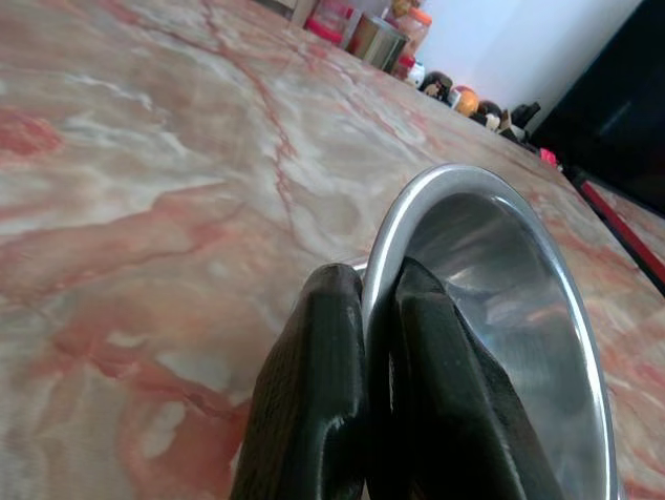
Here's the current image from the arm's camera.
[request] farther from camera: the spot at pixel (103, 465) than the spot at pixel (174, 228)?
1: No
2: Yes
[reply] 1
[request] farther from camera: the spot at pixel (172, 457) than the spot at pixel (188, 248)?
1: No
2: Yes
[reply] 1
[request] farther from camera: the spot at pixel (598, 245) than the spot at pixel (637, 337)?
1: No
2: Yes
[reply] 2
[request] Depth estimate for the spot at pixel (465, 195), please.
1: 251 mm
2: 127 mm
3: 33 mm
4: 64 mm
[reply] 2
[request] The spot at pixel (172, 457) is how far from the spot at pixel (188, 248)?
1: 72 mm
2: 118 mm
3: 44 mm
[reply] 2
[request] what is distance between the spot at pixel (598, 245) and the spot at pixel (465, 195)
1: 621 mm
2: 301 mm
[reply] 1
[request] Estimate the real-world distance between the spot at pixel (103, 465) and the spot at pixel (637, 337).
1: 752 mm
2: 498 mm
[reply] 2
